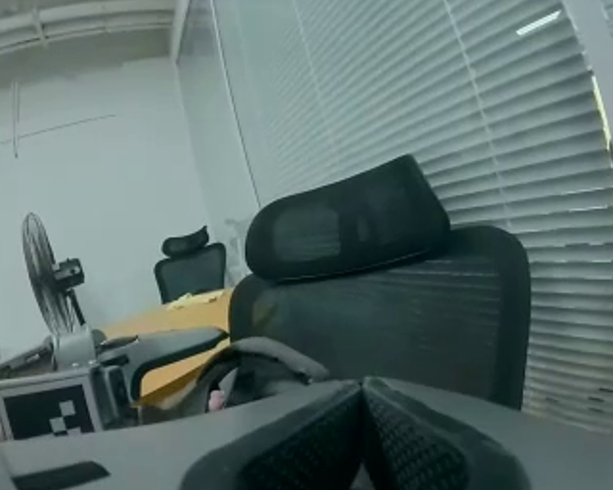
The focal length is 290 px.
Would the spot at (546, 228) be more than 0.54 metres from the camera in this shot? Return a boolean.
false
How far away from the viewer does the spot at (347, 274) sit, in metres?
0.465 metres
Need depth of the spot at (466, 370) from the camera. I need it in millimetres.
321 millimetres
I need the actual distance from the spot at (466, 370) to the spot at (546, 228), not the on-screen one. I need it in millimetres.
220 millimetres
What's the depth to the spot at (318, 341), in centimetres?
47.2 centimetres
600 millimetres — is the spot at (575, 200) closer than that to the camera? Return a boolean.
true
